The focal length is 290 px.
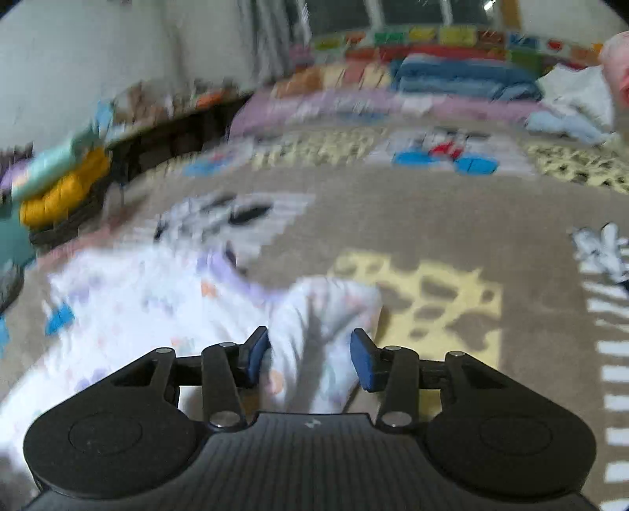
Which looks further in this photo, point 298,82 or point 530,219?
point 298,82

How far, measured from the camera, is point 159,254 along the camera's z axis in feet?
0.882

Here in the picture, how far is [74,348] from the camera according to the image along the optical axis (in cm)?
18.2

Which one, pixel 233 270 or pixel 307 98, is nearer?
pixel 233 270

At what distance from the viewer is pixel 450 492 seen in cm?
3.3

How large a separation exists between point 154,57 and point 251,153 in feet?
5.527

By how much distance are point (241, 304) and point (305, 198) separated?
0.226m

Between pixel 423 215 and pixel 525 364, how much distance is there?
19.1 centimetres

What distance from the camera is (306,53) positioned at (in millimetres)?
1306

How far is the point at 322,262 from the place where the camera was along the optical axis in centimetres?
25.2

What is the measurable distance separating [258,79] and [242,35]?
0.310 meters

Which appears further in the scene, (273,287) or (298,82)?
(298,82)

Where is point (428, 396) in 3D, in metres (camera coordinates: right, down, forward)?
(0.058, 0.065, 0.126)

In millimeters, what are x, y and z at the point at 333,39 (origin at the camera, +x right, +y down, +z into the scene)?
(123, -1197, 1206)

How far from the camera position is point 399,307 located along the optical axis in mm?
192

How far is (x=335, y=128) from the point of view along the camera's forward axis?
81.7cm

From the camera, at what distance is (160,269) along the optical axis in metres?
0.254

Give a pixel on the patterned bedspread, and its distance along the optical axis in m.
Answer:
(413,220), 0.280 m
